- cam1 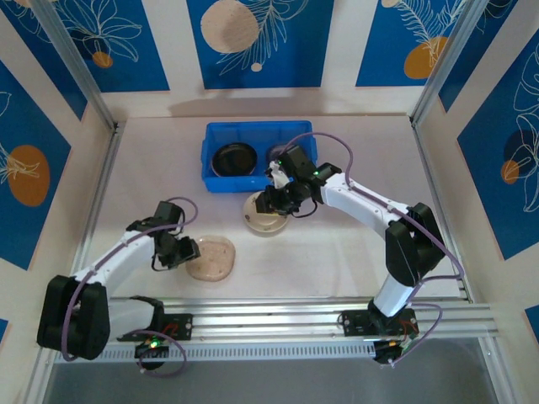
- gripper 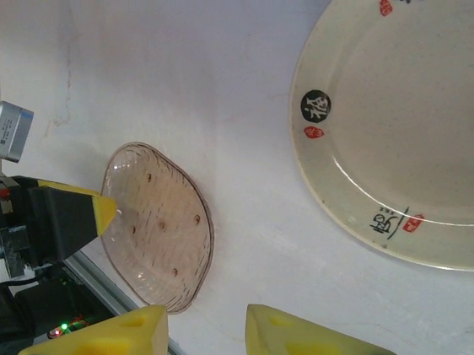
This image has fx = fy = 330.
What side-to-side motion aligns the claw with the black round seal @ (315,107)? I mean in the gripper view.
6.2 centimetres right, approximately.

